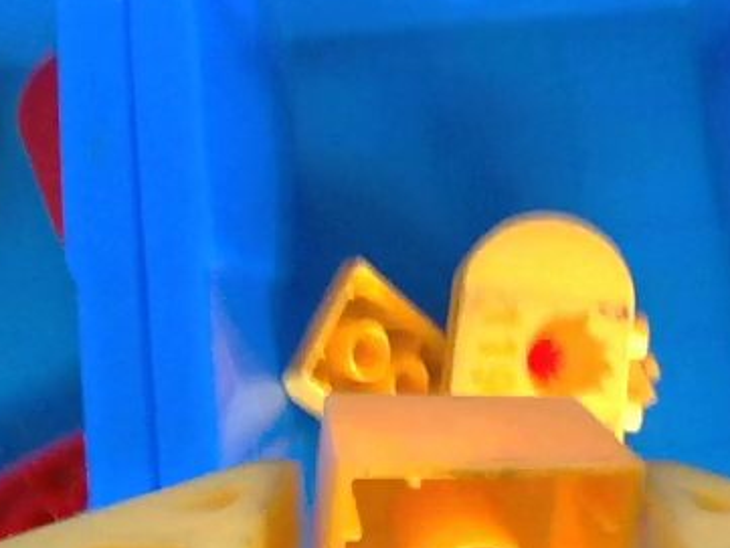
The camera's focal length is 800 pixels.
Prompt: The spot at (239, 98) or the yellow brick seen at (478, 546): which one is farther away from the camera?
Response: spot at (239, 98)

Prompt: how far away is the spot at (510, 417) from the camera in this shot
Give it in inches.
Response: 3.6

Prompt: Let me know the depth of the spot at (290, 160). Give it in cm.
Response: 22.3

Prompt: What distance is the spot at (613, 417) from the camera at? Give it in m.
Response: 0.168

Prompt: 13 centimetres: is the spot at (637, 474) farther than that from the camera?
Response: No

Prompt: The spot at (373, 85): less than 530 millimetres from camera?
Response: Yes

